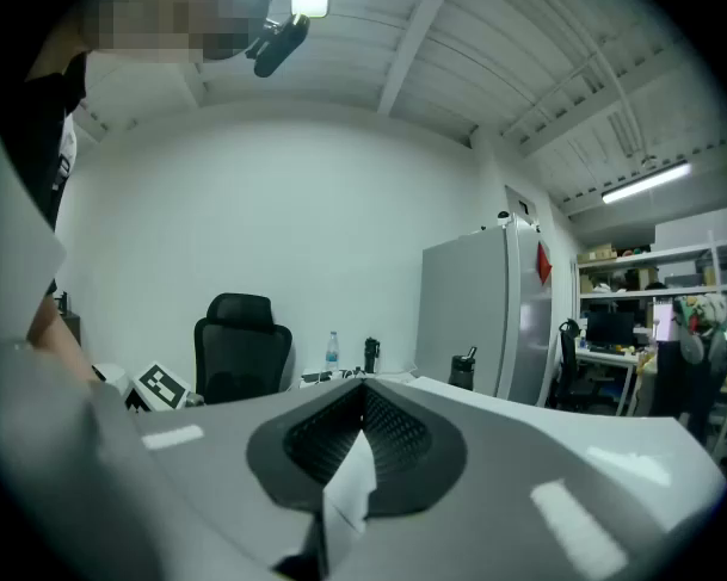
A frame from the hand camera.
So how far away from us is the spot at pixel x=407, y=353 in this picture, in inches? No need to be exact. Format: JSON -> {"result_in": 42}
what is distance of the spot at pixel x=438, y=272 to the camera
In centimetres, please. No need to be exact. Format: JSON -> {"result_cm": 88}
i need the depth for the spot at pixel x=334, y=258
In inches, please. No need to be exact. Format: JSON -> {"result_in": 40}
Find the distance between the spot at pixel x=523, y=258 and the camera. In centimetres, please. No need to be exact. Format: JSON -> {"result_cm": 52}
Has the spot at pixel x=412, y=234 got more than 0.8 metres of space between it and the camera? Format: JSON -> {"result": true}
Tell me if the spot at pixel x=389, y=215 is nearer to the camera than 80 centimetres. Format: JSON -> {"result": false}
